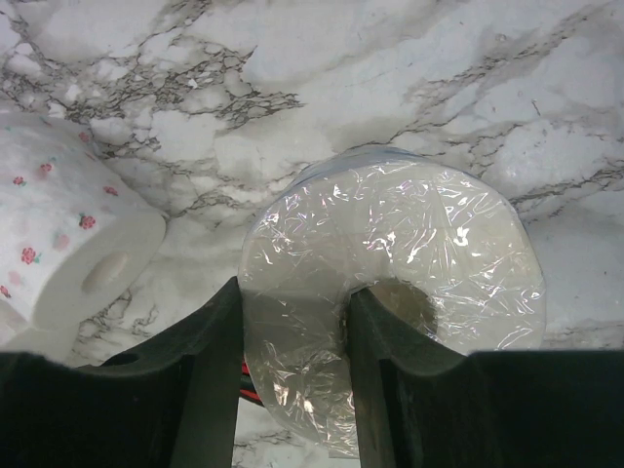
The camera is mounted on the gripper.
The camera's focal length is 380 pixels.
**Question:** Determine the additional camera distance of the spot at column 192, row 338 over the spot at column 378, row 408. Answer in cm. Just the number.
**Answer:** 2.3

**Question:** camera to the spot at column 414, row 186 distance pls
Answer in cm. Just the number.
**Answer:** 12.1

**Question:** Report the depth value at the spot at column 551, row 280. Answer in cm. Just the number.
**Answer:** 26.1

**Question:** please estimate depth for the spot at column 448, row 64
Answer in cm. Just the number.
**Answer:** 26.2

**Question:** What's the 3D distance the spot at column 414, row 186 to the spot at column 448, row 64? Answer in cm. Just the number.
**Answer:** 18.6

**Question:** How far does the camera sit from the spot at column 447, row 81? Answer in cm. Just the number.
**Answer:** 26.4

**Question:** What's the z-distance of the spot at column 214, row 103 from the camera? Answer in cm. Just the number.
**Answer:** 29.9

